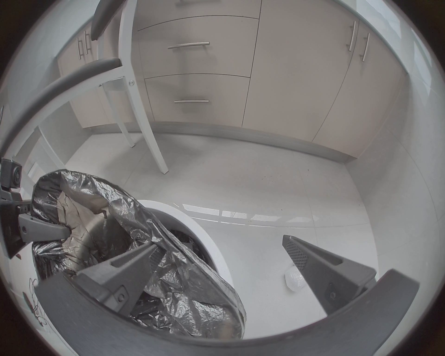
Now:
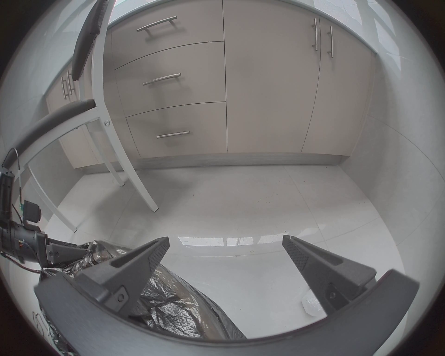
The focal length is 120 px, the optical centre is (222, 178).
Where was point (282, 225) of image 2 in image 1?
[279, 206]
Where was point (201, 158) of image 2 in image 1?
[215, 128]
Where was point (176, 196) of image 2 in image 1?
[186, 161]
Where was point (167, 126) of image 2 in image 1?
[186, 92]
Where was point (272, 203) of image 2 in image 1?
[275, 182]
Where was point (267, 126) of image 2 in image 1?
[285, 109]
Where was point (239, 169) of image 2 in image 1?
[249, 145]
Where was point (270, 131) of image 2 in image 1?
[287, 115]
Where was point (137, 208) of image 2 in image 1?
[147, 169]
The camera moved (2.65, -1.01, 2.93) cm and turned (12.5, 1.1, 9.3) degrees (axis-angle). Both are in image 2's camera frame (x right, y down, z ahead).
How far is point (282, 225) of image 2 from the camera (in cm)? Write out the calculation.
Match in image 1: (279, 206)
Lens distortion: too large to triangulate
Depth by eye ≈ 37.6 cm
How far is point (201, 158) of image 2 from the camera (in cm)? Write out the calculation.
Match in image 1: (215, 128)
Lens distortion: small
Without the rotation = (215, 128) rotated by (-12.5, -1.1, -9.3) degrees = (208, 158)
Disparity in x = 208 - 201 = 7 px, too small to triangulate
Depth by eye ≈ 63.2 cm
